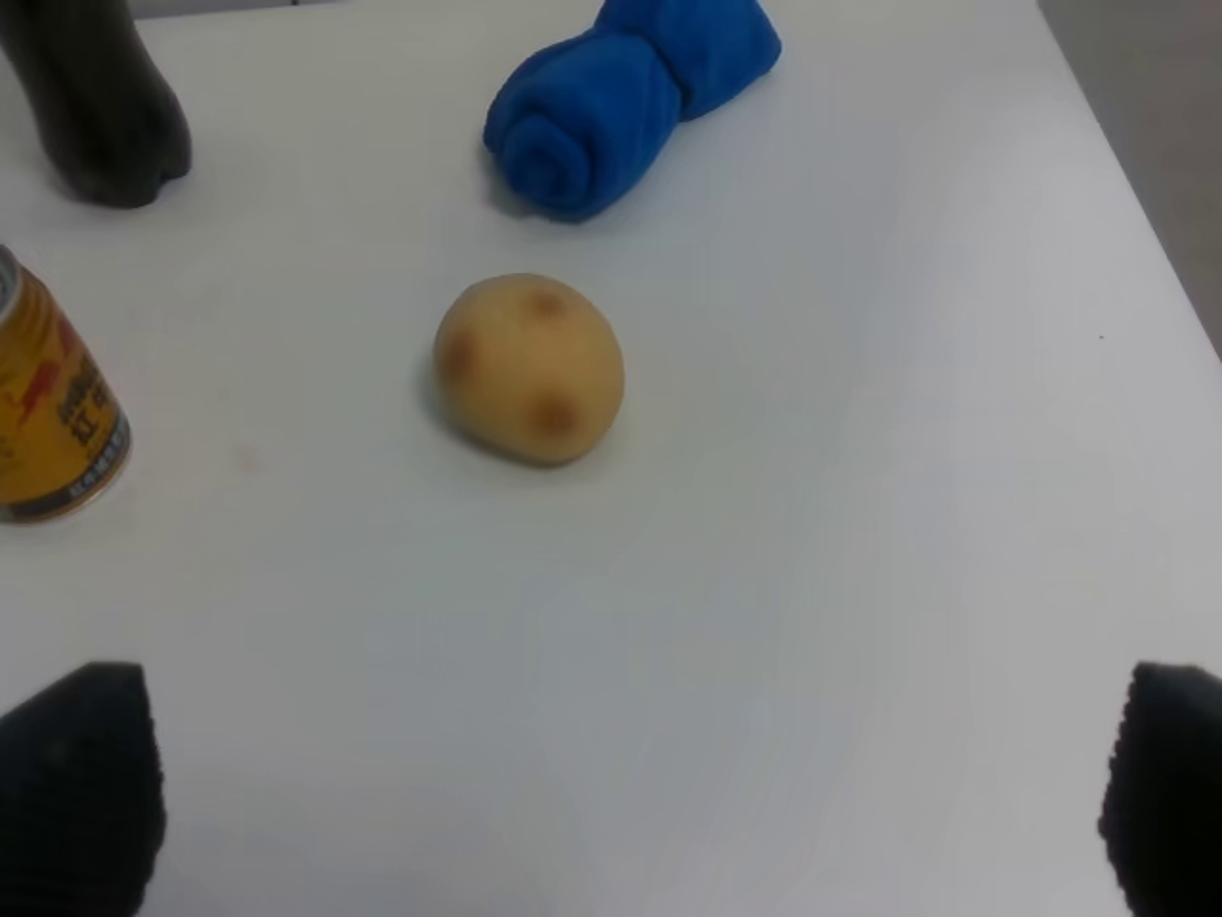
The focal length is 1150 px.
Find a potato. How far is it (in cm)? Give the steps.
Pixel: (531, 369)
Edge pixels: (441, 323), (617, 411)
Size in the image = √((617 - 441)² + (411 - 323)²) = 197 px
Actual size ≈ 7.2 cm
Depth = focal length × actual size / size in the image = 1150 × 7.2 / 197 = 42.0 cm
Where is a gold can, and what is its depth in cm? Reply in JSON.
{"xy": [48, 411], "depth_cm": 39.4}
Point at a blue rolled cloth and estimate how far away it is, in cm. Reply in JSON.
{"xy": [621, 94], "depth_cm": 49.2}
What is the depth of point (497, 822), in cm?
36.1
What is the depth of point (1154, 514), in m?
0.424
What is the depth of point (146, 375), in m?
0.470
